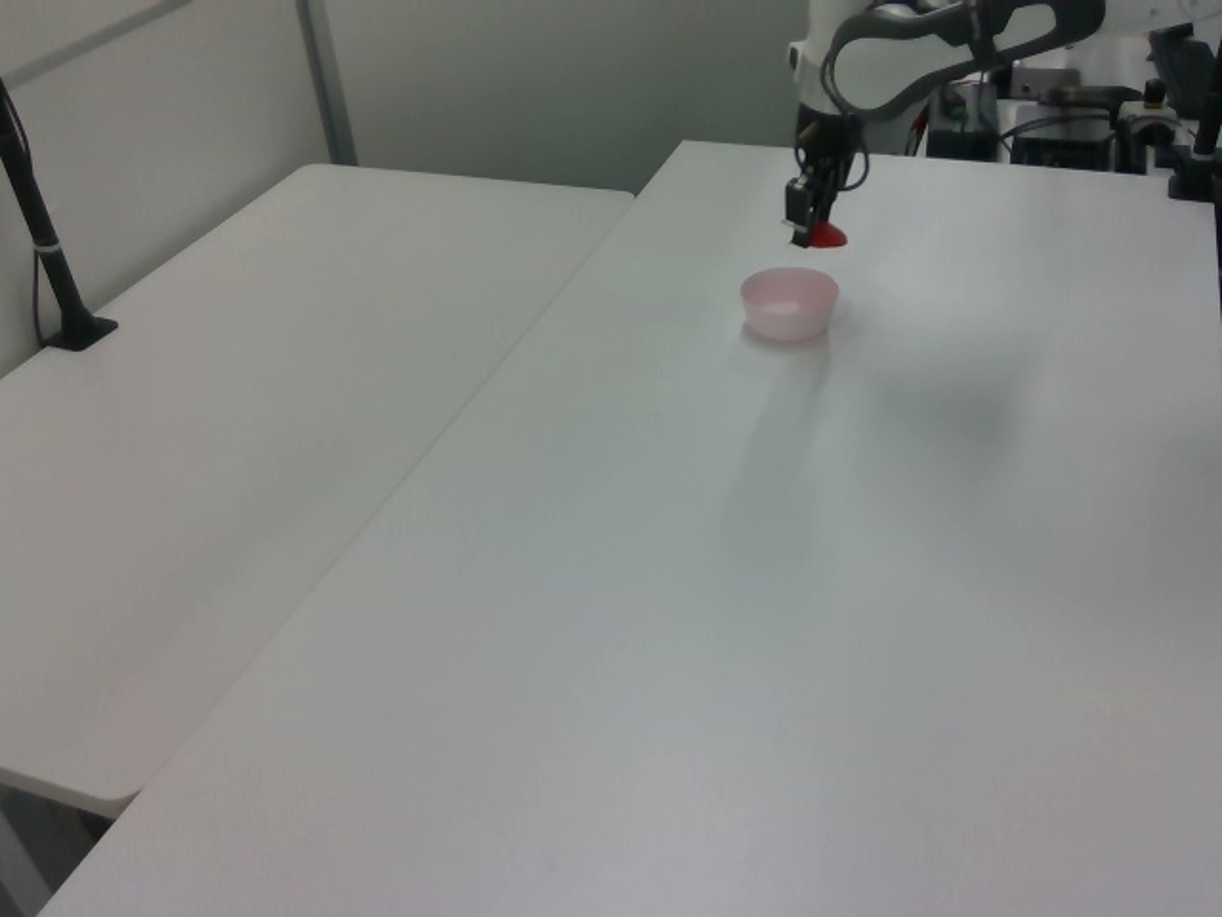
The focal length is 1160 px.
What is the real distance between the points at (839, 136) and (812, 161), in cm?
4.2
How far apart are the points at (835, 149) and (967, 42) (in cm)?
26.3
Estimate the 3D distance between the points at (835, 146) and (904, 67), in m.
0.211
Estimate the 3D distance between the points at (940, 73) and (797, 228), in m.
0.331
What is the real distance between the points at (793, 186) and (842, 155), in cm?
6.3
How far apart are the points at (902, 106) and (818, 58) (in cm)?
15.4
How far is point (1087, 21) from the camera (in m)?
0.967
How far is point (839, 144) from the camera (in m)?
1.272
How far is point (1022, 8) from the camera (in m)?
0.985
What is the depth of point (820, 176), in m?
1.306
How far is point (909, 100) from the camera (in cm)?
108.6
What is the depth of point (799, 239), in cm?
137.4
